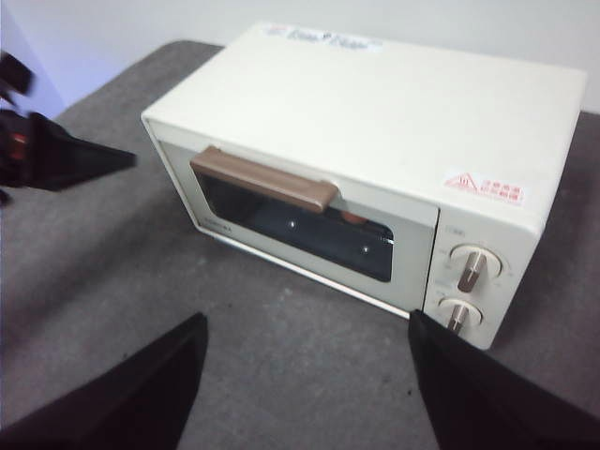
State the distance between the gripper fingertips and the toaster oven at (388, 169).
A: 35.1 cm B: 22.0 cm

B

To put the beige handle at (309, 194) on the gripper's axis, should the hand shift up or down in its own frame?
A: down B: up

A

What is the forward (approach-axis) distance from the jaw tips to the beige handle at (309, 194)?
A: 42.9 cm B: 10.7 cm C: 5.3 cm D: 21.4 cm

D

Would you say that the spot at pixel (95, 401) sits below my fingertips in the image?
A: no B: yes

B

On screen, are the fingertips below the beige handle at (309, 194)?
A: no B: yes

B

